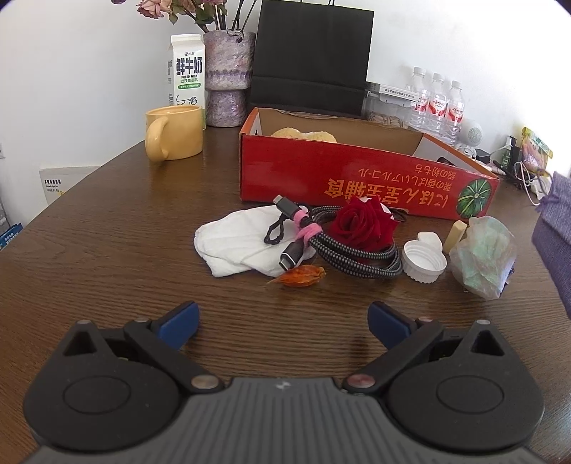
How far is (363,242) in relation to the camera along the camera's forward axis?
7.64 inches

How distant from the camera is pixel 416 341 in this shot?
76 millimetres

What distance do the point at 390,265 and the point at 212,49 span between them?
57.3cm

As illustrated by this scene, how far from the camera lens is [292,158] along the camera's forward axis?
245mm

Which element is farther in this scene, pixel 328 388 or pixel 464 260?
pixel 464 260

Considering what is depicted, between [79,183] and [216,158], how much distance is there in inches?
8.74

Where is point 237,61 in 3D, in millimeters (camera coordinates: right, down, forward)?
(-102, -393, 493)

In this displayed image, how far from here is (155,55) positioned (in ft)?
1.849

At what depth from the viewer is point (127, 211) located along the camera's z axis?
251 millimetres

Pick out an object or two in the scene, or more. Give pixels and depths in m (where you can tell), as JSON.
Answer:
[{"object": "yellow mug", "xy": [175, 132], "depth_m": 0.356}, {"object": "braided cable", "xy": [343, 243]}, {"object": "red cardboard box", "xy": [356, 171], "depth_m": 0.254}, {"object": "black paper bag", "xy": [309, 57], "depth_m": 0.486}, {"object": "white cap", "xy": [424, 259], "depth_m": 0.198}, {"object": "white cloth", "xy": [236, 243], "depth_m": 0.201}]

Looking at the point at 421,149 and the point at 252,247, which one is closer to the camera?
the point at 252,247

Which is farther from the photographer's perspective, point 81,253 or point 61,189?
point 61,189

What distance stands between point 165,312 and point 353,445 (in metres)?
0.148

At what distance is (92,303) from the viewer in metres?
0.150

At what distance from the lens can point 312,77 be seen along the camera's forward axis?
0.511 m

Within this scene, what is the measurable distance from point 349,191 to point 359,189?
0.037 feet

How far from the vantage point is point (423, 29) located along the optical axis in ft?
1.572

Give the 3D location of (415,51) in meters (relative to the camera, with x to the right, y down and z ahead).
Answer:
(0.357, -0.507, 0.523)
